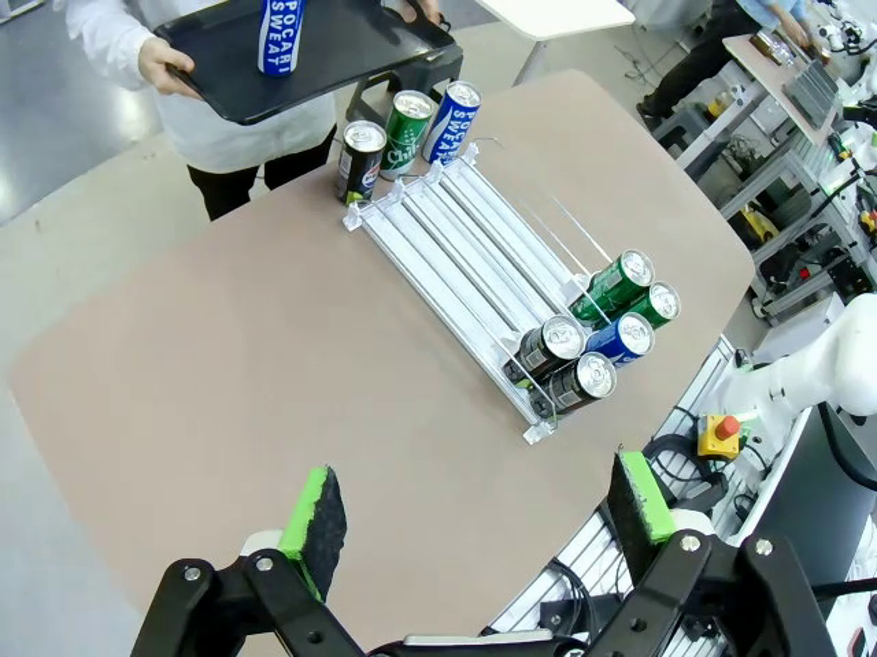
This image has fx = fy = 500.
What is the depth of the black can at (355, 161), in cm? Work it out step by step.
Real size ≈ 4.8 cm
Opposite edges: (340, 159), (378, 166)
Size in pixels = √((378 − 340)² + (166 − 159)²) = 39 px
Distance from the camera = focal length × real size ÷ size in pixels = 500 × 4.8 ÷ 39 = 61.5 cm
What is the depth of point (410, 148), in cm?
63.0
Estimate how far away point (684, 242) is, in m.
0.844
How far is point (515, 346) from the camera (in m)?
0.639
